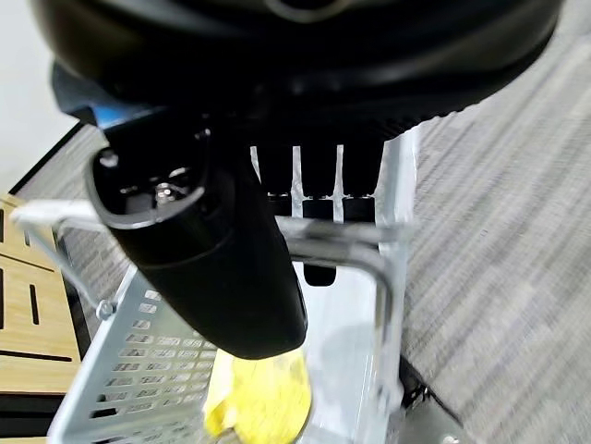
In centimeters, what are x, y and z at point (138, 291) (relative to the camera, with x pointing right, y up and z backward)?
(-16.3, -6.3, -29.0)

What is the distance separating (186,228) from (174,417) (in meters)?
0.372

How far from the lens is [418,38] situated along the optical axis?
0.150 feet

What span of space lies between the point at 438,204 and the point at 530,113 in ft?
1.164

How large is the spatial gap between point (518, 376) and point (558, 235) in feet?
0.986

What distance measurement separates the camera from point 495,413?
1.569 ft

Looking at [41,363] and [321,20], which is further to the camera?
[41,363]

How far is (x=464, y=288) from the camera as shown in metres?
0.593

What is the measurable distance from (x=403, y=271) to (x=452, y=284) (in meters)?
0.580

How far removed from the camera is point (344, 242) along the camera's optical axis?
0.359 feet

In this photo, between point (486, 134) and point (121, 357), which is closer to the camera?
point (121, 357)

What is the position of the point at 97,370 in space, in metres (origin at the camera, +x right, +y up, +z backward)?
(-0.190, -0.133, -0.266)

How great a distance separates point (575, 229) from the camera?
0.563m

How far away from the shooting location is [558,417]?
443mm

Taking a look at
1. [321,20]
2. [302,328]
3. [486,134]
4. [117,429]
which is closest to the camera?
[321,20]

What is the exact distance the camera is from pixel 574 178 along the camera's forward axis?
2.006 ft

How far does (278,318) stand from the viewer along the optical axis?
0.081m

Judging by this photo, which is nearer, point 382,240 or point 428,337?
point 382,240

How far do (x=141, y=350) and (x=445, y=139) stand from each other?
873 mm

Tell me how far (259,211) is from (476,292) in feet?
2.152

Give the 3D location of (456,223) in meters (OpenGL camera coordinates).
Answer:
(0.389, 0.020, -0.669)

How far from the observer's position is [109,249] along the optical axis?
124.3 centimetres

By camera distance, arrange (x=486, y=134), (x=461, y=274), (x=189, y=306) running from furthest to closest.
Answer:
(x=486, y=134) > (x=461, y=274) > (x=189, y=306)
